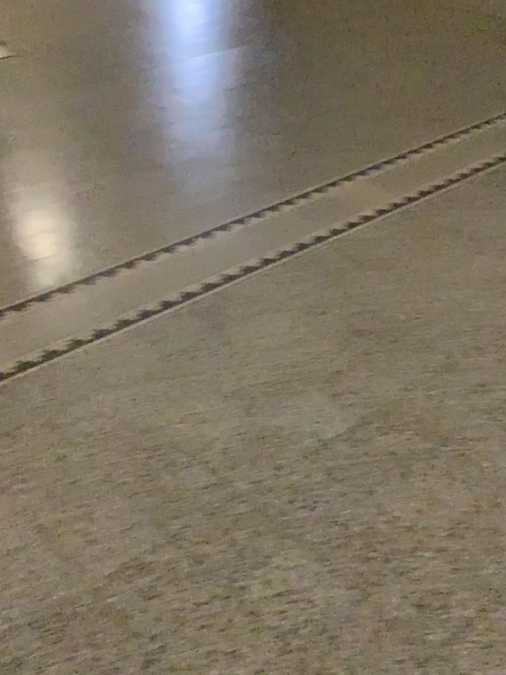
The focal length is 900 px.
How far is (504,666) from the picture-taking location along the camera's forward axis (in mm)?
1661

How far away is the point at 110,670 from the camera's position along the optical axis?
1717 millimetres

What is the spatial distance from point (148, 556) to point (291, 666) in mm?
425

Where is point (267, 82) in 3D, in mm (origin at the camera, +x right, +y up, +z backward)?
(74, 1343, -4720)

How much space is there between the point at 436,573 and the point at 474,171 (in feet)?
7.24

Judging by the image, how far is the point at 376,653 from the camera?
67.3 inches

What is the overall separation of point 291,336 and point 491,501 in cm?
86

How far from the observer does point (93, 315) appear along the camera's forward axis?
285cm

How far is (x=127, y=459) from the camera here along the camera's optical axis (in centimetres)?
224

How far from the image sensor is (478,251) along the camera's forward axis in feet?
10.1

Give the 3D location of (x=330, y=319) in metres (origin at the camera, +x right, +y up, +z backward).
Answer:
(0.24, 0.06, -2.74)

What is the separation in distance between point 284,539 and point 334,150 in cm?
233

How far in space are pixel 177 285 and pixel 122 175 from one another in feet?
3.21

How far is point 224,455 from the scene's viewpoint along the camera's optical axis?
2.24m

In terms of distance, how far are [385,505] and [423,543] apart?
142 millimetres

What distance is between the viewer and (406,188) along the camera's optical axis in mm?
3538

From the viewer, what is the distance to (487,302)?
2774 mm

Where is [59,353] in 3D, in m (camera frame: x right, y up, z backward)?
(-0.57, -0.05, -2.67)
